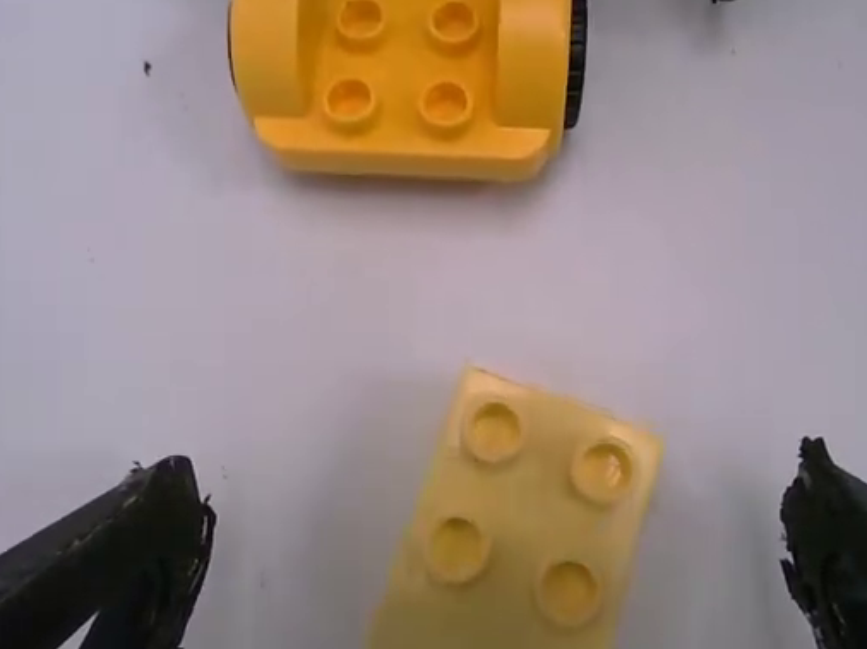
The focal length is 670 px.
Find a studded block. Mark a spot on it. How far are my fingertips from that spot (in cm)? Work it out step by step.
Where the fingertips would meet: at (489, 499), depth ≈ 9.5 cm
Studded block: at (532, 516), depth ≈ 9.5 cm
Forward = object depth − fingertip depth = 9.5 − 9.5 = 0.0 cm
Right of the fingertips ≈ 0.6 cm
Down from the fingertips ≈ 0.2 cm
Total distance = √(forward² + right² + down²) = √(0.0² + 0.6² + 0.2²) = 0.6 cm
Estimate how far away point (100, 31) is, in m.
0.14
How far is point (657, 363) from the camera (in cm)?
11.9
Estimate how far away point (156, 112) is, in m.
0.14
